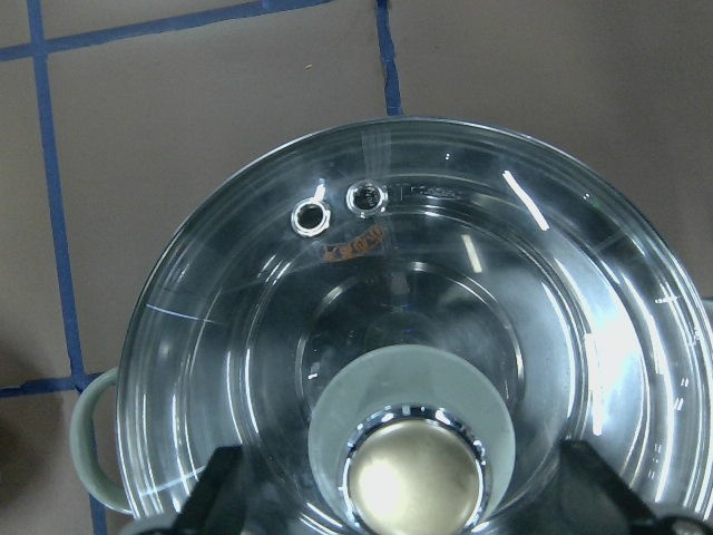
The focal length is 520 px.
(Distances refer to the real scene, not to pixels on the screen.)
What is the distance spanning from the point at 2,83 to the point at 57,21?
0.192ft

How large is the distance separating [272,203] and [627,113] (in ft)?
0.807

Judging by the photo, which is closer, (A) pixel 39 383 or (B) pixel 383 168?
(B) pixel 383 168

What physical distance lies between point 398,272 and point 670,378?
13.5cm

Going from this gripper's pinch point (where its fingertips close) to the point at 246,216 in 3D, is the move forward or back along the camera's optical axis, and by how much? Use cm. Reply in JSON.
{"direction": "forward", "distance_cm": 6.1}

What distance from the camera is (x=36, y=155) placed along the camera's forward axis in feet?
1.189

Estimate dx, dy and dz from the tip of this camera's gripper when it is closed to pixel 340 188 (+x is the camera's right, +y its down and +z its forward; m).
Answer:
(-0.020, -0.092, 0.065)

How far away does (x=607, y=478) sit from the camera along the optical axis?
12.0 centimetres

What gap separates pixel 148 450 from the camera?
221 mm

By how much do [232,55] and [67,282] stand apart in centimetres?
19.4

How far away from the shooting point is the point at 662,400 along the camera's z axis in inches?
8.32

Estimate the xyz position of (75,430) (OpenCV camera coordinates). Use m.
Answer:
(-0.130, 0.075, 0.237)

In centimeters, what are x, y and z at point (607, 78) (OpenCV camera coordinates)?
(16.0, -12.1, 33.2)

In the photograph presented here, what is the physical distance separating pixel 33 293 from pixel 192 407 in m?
0.202

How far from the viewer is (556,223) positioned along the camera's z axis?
218 mm

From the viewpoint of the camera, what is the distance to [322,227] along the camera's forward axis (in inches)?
9.19

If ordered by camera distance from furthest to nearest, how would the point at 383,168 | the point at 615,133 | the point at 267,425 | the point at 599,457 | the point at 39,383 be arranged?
the point at 39,383, the point at 615,133, the point at 267,425, the point at 383,168, the point at 599,457

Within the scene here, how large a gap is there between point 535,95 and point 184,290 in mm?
251

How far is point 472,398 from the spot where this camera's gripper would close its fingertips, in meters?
0.030

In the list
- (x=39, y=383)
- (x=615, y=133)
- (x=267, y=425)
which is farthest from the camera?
(x=39, y=383)

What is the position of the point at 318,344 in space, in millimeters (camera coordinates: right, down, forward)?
(-23, 44, 297)

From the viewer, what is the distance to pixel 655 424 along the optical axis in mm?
214

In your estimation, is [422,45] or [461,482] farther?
[422,45]

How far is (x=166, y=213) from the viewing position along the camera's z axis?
35.5 centimetres

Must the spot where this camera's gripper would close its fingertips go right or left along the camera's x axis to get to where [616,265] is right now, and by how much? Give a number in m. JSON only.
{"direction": "right", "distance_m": 0.094}

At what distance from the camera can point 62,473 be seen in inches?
14.19

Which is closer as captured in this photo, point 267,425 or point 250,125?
point 267,425
